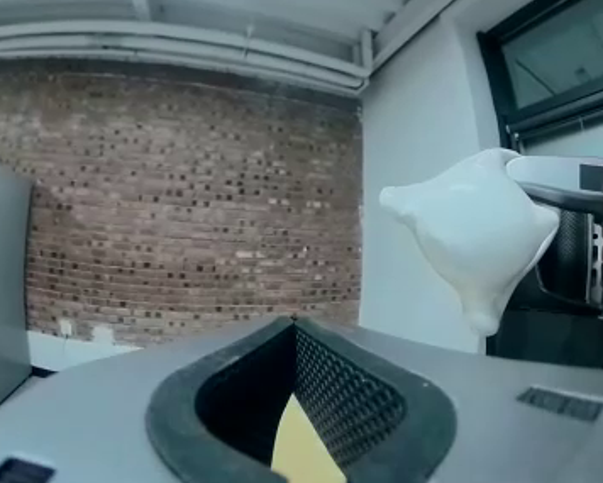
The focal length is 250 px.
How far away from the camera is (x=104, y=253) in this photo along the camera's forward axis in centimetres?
147.0

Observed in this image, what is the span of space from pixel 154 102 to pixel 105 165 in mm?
579

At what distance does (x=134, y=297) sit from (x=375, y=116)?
2.31m

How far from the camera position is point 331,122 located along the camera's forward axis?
201.7cm

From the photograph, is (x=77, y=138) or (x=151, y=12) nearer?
(x=151, y=12)

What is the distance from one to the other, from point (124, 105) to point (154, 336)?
1.67 meters

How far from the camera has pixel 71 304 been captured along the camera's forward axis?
4.596ft

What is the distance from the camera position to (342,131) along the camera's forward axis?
6.758 ft

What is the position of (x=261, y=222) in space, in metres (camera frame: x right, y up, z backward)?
(-0.290, 0.133, -1.849)

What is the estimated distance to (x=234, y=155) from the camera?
5.739 ft

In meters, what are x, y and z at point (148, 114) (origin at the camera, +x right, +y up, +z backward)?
(-1.110, 0.882, -1.501)

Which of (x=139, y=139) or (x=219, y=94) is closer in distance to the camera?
(x=139, y=139)

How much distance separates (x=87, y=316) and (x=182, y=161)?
4.207ft

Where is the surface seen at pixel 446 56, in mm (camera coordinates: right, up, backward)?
(922, 1096, -1202)

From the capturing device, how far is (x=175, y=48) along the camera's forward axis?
4.207 ft

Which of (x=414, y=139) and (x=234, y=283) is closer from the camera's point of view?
(x=414, y=139)

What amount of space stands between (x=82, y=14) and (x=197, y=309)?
2429mm

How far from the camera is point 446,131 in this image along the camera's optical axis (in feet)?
4.29

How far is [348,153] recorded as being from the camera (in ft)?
6.83

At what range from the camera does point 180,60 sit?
145.8 centimetres

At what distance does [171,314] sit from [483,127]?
2248 mm
